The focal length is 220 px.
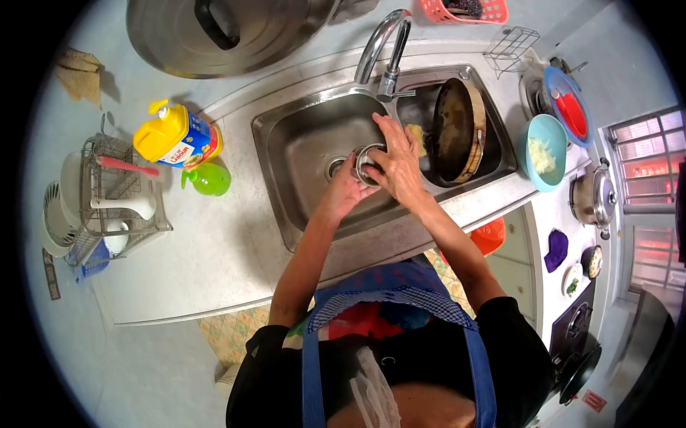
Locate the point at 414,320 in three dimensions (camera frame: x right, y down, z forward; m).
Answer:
(0.071, 0.136, 0.247)

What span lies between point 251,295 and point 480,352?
560 mm

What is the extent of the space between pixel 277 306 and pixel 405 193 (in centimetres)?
29.6

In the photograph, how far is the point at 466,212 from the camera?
54.8 centimetres

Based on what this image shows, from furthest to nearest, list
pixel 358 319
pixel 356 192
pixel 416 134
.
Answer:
pixel 416 134
pixel 356 192
pixel 358 319

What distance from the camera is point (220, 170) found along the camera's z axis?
0.480 meters

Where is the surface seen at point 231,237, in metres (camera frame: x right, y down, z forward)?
(-0.346, 0.068, 0.524)

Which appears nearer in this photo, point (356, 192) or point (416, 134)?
point (356, 192)

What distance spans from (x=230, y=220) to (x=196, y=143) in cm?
22.8

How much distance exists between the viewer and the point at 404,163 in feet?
1.119

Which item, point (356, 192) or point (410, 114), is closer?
point (356, 192)

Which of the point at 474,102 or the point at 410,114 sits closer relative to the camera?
the point at 474,102

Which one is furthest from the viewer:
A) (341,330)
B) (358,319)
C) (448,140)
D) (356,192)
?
(448,140)

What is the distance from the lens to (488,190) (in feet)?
1.808

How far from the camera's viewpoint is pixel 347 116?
0.703 m

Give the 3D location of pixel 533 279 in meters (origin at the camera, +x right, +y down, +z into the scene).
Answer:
(0.730, 0.283, 0.668)

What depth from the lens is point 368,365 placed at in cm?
16.9

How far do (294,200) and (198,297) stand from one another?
1.545 ft

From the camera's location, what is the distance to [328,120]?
2.303 feet

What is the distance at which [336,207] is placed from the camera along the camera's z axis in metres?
0.391

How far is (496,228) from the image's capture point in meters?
0.686

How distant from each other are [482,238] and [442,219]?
1.703 feet

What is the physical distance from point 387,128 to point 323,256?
24.8cm
